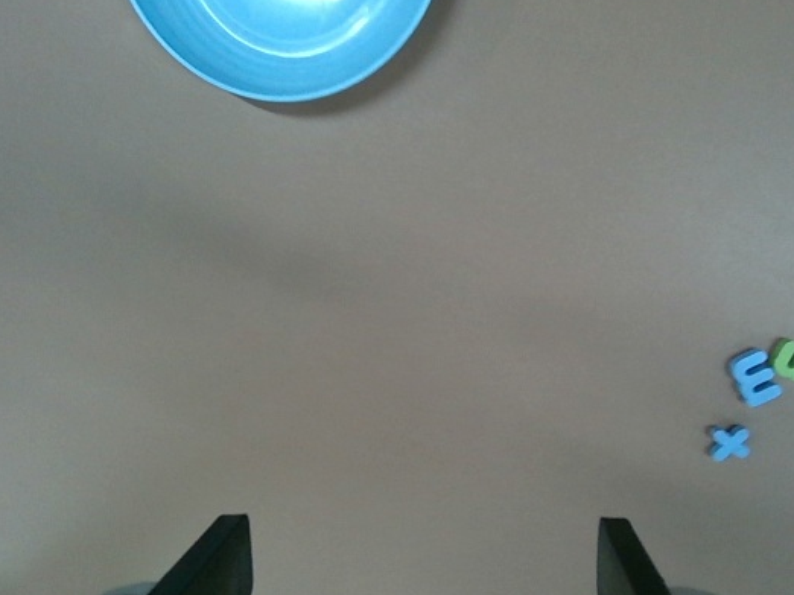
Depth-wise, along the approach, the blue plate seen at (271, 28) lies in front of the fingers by 21.9 centimetres.
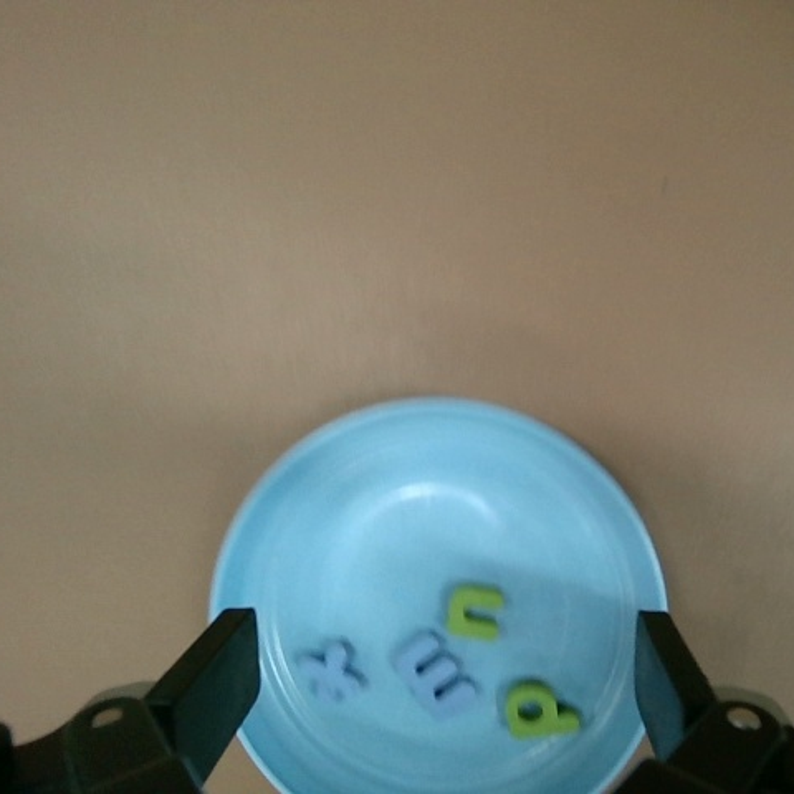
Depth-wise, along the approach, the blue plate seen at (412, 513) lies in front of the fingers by 13.5 centimetres.
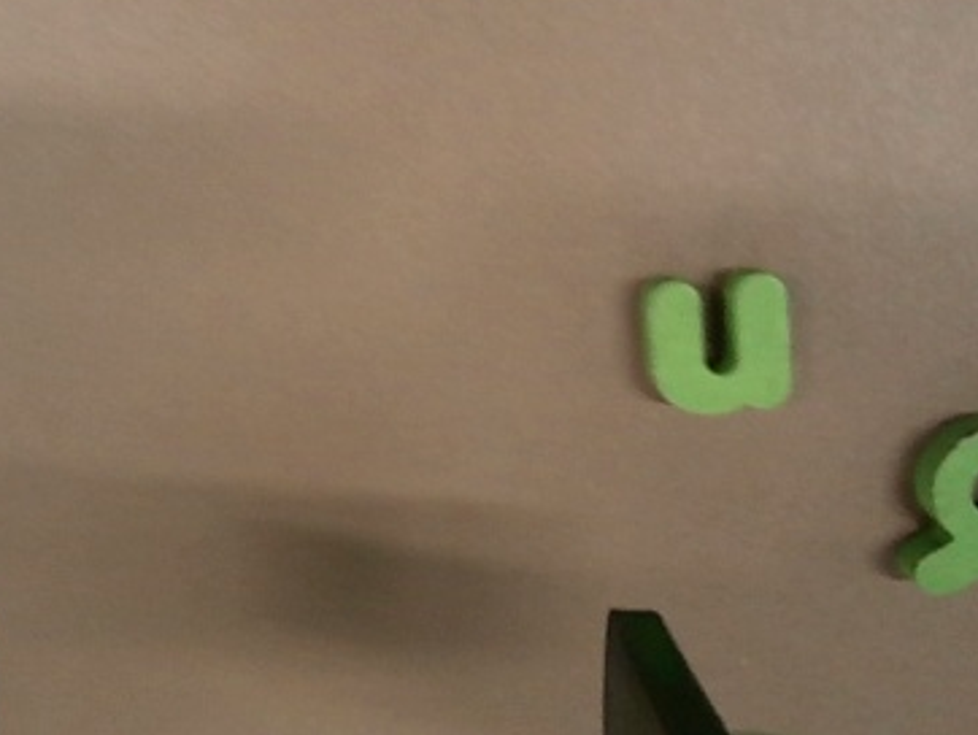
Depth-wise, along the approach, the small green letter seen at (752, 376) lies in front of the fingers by 2.1 centimetres.
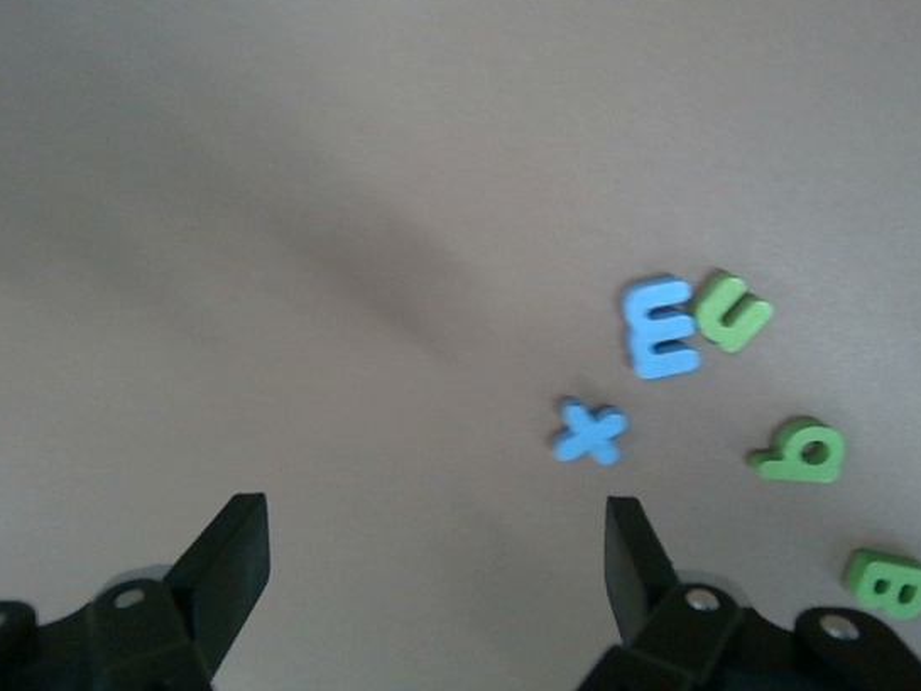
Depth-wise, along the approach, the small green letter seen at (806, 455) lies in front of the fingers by 9.9 centimetres.
